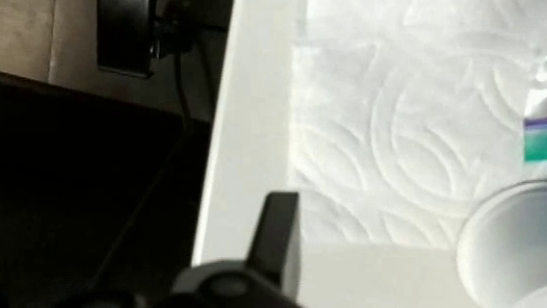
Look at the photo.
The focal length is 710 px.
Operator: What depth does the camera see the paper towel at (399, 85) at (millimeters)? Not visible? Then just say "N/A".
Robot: 209 mm
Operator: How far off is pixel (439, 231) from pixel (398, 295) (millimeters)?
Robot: 27 mm
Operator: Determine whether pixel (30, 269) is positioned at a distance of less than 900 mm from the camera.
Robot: no
